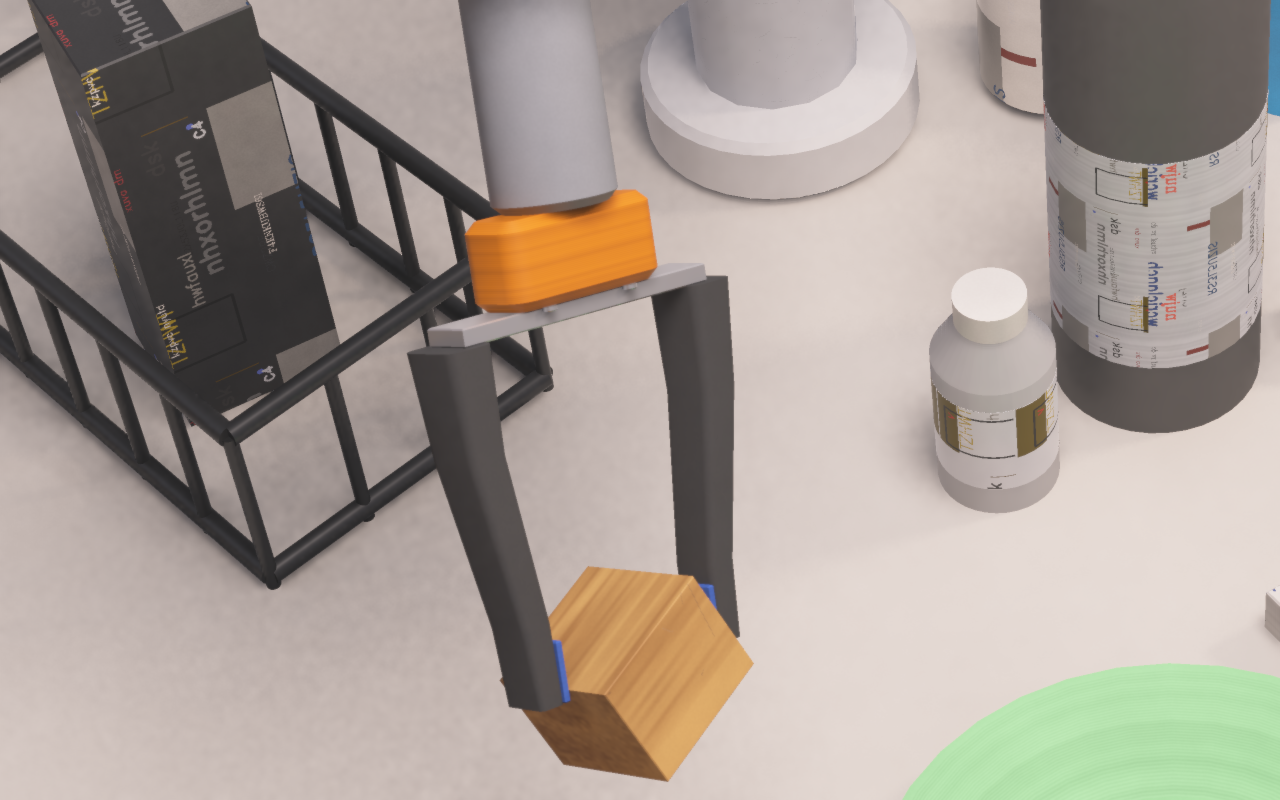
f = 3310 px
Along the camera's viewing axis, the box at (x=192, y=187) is 1.37 m out.
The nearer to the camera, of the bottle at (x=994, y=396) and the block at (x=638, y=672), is the block.
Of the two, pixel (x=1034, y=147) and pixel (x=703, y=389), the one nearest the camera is pixel (x=703, y=389).
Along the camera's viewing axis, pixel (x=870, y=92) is 1.51 m out.
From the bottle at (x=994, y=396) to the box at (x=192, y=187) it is 0.34 m.
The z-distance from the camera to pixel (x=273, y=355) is 1.45 m.
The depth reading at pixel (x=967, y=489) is 1.37 m.
